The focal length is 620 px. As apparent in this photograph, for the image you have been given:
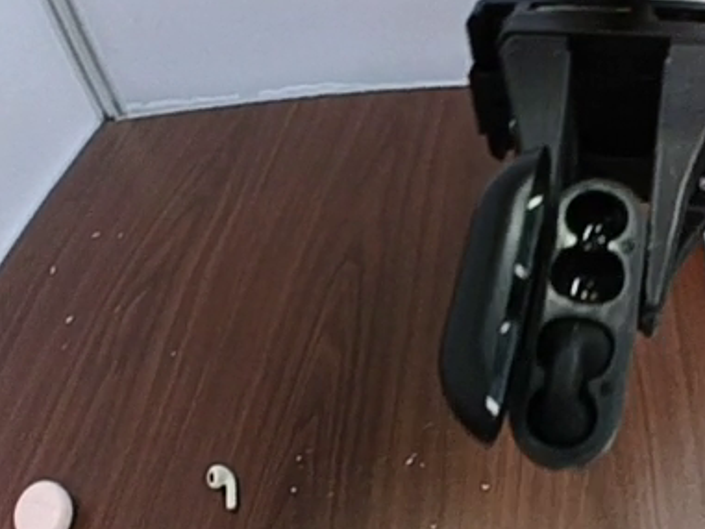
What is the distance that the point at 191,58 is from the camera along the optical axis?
774 millimetres

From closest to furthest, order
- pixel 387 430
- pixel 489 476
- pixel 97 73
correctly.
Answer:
pixel 489 476, pixel 387 430, pixel 97 73

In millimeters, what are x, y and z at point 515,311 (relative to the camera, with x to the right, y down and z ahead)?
(33, 10, 122)

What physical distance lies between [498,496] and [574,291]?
0.807ft

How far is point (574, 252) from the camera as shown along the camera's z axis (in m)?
0.134

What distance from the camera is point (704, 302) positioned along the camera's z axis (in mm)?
386

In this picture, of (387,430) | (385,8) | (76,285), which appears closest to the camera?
(387,430)

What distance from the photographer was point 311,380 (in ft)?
1.412

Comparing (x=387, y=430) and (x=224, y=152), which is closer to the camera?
(x=387, y=430)

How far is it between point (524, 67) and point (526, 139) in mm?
26

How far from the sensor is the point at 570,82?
155 millimetres

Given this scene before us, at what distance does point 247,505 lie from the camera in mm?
374

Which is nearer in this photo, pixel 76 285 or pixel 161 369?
pixel 161 369

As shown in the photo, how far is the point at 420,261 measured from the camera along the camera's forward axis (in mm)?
480

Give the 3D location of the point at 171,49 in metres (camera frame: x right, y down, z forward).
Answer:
(-0.245, -0.281, 0.770)

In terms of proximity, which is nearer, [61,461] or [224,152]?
[61,461]

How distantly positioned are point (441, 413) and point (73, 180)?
0.555 metres

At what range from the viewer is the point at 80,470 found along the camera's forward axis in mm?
423

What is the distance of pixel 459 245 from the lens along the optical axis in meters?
0.484

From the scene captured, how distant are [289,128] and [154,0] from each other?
0.271 m

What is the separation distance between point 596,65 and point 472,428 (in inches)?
4.52

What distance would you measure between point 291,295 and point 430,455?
0.590ft

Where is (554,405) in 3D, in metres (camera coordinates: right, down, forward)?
(0.040, 0.029, 0.118)
